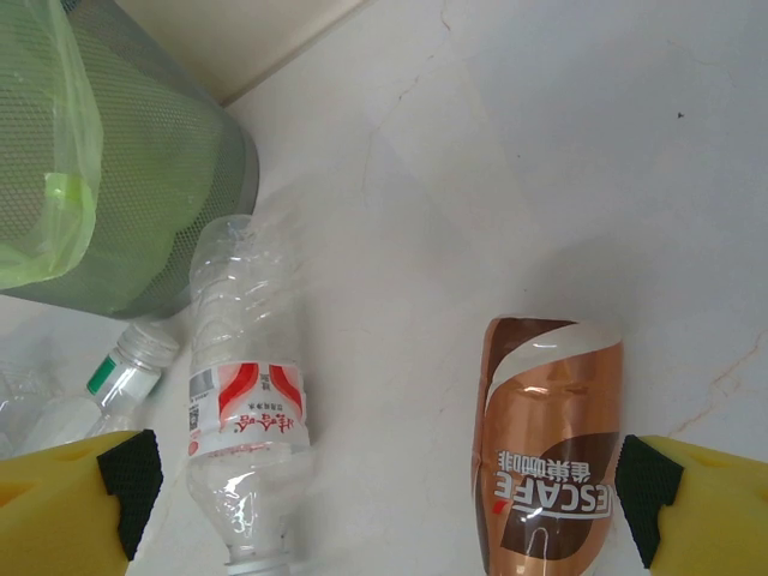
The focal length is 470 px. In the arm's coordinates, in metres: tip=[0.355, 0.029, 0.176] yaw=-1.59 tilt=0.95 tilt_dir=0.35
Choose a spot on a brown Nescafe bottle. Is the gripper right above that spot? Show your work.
Brown Nescafe bottle: pixel (546, 444)
Where the gripper would land: (513, 470)
Gap right in the image ~ 0.014 m
Gap up in the image ~ 0.008 m
Image right, in the arm's axes = (cos(yaw), sin(yaw)) = (cos(-1.59), sin(-1.59)) = (-0.019, -1.000)
Image up, in the arm's axes = (-sin(yaw), cos(yaw)) = (1.000, -0.019)
Move = gap right * image right + gap up * image up = 0.014 * (-0.019, -1.000) + 0.008 * (1.000, -0.019) = (0.008, -0.014) m
New position = tip + move = (0.355, 0.029) + (0.008, -0.014) = (0.363, 0.015) m
Distance to move = sqrt(0.008**2 + (-0.014)**2) = 0.016 m
Lined up (within 0.02 m)? 0.016 < 0.02, so yes
